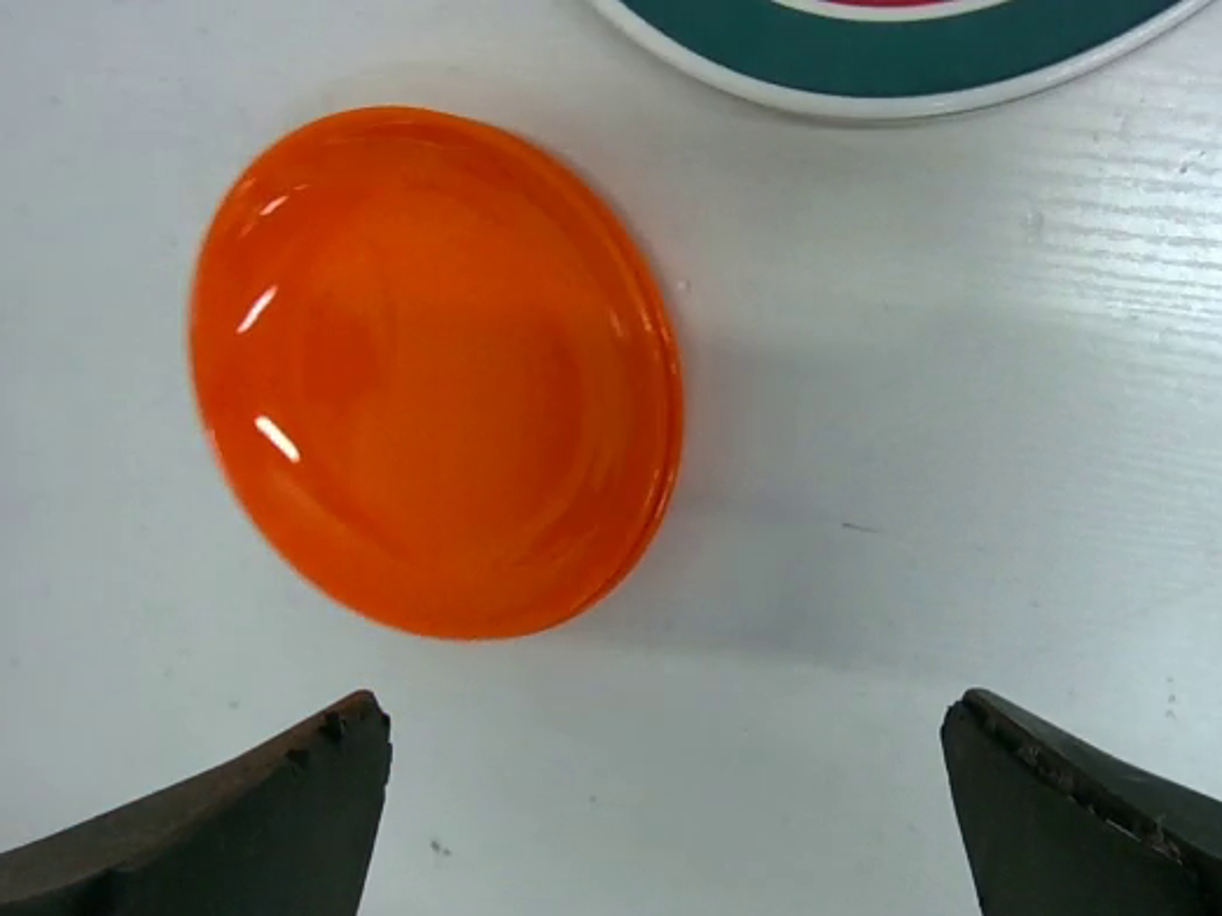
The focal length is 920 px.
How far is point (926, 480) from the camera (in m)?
0.245
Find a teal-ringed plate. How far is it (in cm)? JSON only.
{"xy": [898, 52], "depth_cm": 19.5}
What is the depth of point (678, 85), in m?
0.229
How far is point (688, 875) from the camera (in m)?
0.315
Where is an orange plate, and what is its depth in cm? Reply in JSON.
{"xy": [435, 370], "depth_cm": 27.3}
